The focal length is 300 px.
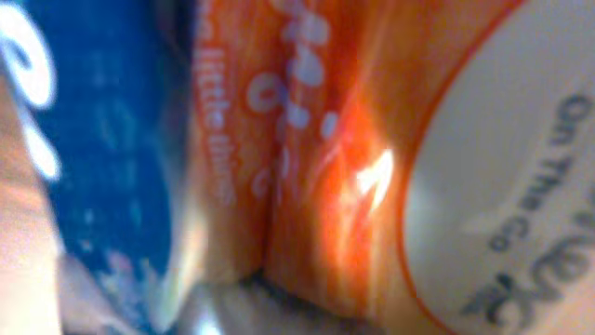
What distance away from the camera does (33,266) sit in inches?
7.97

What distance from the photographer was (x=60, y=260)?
0.199m

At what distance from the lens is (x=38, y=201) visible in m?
0.193

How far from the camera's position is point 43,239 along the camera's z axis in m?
0.198

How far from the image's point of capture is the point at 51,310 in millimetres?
208

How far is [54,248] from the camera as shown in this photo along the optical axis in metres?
0.198

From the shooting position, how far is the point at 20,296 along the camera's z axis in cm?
20.8

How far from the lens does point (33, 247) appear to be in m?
0.200
